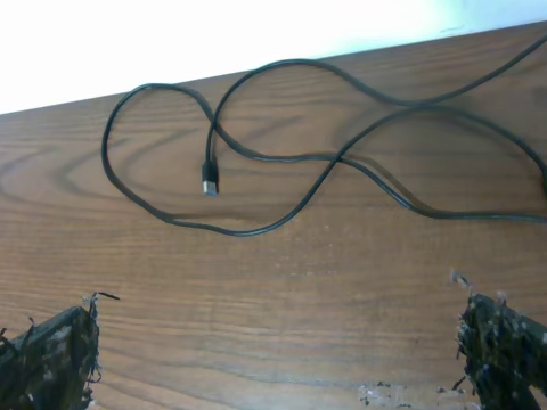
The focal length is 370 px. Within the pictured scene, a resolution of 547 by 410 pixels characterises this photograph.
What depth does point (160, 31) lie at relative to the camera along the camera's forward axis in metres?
0.35

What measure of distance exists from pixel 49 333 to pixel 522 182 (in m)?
0.33

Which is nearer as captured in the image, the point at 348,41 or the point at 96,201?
the point at 348,41

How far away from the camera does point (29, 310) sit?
1.295ft

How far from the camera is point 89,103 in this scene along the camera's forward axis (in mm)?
458

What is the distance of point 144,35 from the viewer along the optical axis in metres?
0.35

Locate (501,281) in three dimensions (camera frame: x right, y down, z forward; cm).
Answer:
(17.0, 5.7, 27.6)

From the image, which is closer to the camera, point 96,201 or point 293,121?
point 293,121

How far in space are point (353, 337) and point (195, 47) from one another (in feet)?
1.01

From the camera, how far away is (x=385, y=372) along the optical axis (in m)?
0.28

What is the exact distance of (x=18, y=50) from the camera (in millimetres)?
379

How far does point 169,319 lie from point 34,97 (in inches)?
13.57

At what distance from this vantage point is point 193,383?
320 mm

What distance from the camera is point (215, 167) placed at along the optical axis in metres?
0.38

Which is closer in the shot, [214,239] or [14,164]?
[214,239]

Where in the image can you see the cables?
(210, 175)

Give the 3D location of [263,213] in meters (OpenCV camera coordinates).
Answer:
(-0.009, 0.008, 0.348)

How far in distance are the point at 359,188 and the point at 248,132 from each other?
0.13 meters
